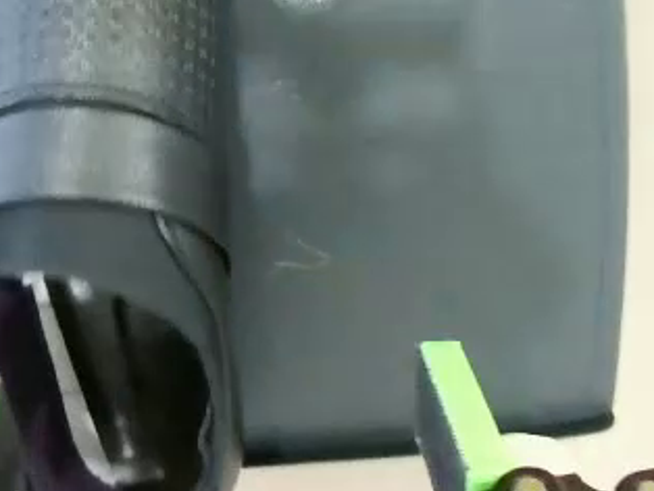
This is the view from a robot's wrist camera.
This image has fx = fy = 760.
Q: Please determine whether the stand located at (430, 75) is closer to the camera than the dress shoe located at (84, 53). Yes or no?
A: No.
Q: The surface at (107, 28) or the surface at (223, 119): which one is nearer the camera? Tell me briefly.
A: Should be the surface at (107, 28).
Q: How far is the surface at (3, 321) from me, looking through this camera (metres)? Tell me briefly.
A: Approximately 0.189 m.
